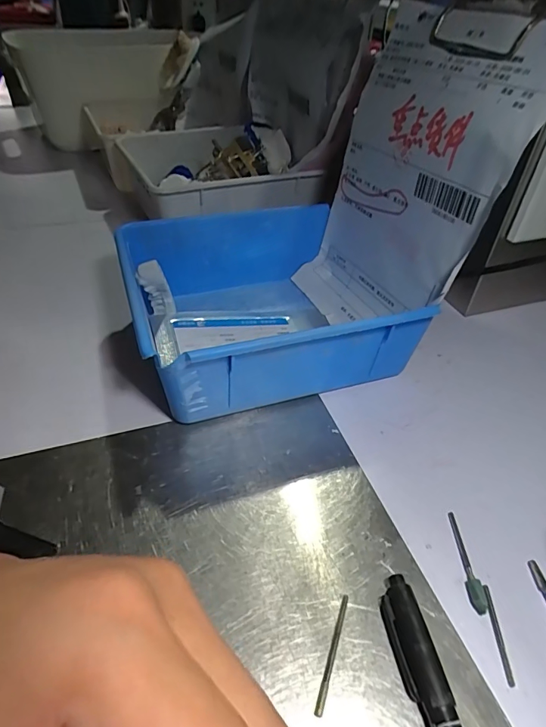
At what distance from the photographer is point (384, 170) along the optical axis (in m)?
0.284

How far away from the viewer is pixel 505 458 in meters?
0.257

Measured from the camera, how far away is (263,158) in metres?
0.412

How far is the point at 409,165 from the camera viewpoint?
262 mm

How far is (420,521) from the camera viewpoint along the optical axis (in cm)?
22.0

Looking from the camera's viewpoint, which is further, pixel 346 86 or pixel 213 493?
pixel 346 86

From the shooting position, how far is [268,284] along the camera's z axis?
1.184 feet

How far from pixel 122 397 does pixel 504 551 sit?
226 millimetres

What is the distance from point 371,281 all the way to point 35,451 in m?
0.239

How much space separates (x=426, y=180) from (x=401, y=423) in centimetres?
14.3

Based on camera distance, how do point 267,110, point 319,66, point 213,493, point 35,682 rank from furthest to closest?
point 267,110
point 319,66
point 213,493
point 35,682

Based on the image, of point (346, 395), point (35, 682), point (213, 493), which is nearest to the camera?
point (35, 682)

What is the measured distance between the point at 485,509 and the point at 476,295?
0.586ft

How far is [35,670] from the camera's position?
0.082 m

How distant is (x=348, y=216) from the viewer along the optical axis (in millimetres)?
332

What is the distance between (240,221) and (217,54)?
309 millimetres

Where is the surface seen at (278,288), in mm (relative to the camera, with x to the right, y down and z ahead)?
(5, -62, 362)

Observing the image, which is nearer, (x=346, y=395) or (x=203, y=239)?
(x=346, y=395)

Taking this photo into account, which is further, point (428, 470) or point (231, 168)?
point (231, 168)

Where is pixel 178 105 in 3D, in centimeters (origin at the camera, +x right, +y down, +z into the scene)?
(-11.2, -30.5, 51.6)

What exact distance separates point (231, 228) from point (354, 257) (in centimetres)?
9.4

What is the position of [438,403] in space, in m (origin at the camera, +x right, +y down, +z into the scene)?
(0.107, 0.026, 0.282)

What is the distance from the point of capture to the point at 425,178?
0.254 m
